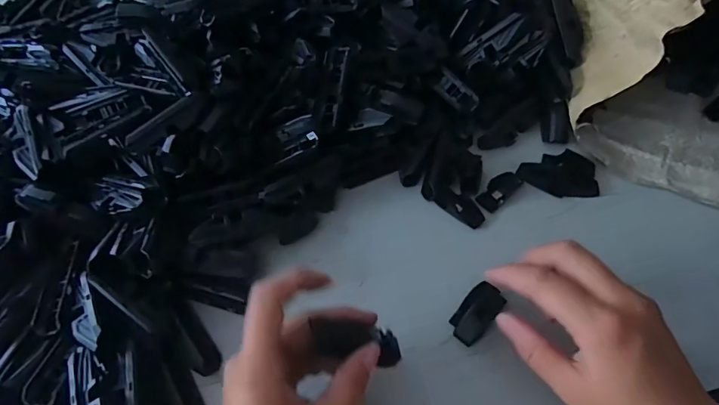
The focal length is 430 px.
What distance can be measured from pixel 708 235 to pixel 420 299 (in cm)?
22.3

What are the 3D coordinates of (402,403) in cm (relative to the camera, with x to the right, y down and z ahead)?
(3.0, 13.7, 29.4)

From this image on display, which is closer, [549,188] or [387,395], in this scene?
[387,395]

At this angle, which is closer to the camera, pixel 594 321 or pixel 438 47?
pixel 594 321

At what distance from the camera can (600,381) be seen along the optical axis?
22.3cm

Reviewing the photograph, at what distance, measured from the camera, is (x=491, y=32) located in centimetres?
37.4

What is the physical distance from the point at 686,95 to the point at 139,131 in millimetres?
476

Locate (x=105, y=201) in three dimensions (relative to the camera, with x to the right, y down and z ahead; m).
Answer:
(-0.196, -0.001, 0.333)

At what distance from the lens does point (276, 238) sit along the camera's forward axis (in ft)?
1.12

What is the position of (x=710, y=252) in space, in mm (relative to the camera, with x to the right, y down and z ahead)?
(261, 37, 321)

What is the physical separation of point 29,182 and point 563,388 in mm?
400

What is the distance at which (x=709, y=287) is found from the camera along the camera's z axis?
31.1 centimetres

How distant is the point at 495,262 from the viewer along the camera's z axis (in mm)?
335

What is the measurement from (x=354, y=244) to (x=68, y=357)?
209 mm

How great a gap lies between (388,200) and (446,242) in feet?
0.20

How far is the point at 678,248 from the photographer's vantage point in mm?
327

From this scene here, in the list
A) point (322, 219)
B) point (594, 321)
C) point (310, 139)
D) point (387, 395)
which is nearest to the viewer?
point (594, 321)

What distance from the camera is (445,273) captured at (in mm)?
332

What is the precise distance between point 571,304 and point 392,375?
13.4 centimetres

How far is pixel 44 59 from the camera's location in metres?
0.42

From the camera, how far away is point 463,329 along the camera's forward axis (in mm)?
299

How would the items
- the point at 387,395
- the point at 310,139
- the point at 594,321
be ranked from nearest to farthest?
the point at 594,321, the point at 387,395, the point at 310,139

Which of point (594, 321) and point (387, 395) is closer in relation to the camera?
point (594, 321)
